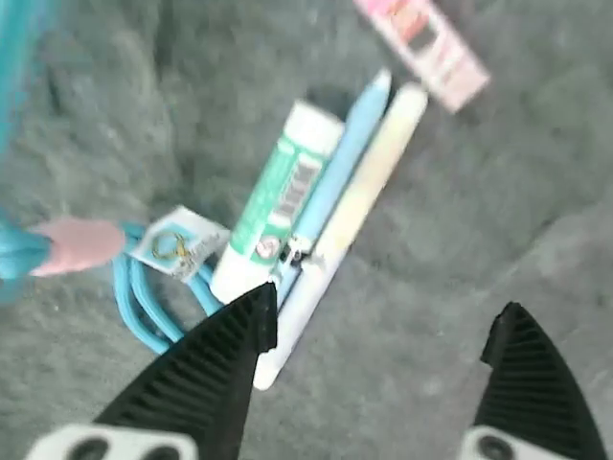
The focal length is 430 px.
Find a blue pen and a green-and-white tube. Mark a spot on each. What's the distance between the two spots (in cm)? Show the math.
Blue pen: pixel (367, 112), depth: about 15.8 cm
Green-and-white tube: pixel (301, 155), depth: about 15.8 cm
Difference across the image: about 2.9 cm
Depth difference = 15.8 - 15.8 = 0.0 cm
Straight-line distance = sqrt(difference across the image^2 + depth difference^2) = sqrt(2.9^2 + 0.0^2) = 2.9 cm
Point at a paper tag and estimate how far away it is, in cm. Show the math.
Pixel: (184, 239)
Edges: (165, 273), (195, 213)
Size in the image = sqrt((195 - 165)^2 + (273 - 213)^2) = 67 px
Real size: about 2.7 cm
Depth = focal length * real size / size in the image = 430 * 2.7 / 67 = 17.3 cm
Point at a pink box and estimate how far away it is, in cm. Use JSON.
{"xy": [414, 26], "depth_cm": 14.2}
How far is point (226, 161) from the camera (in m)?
0.17
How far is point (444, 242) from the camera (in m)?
0.18
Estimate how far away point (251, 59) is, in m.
0.16
